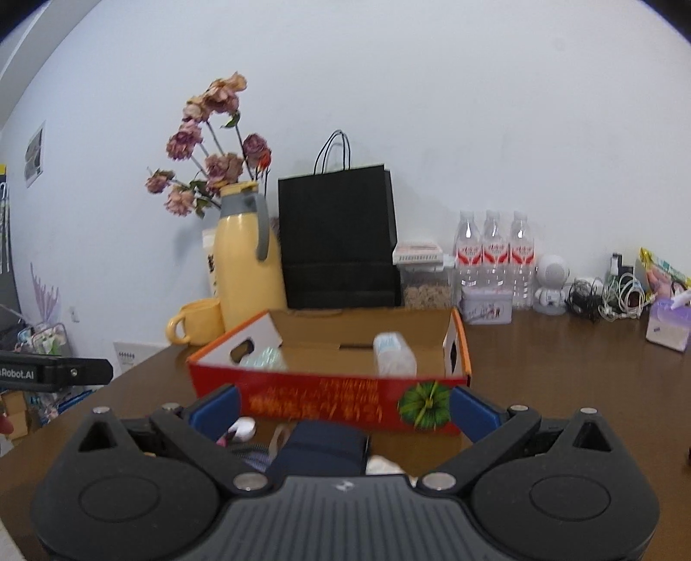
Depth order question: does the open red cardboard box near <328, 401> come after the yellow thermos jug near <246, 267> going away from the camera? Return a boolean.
False

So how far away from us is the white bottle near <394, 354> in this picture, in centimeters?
I'd say 36.3 centimeters.

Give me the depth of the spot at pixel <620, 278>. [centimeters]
Around 55.5 centimeters.

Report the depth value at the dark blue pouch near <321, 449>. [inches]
That's 9.4 inches.

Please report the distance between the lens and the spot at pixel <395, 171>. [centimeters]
Around 70.2 centimeters.

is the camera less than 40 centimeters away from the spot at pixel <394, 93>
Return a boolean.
False

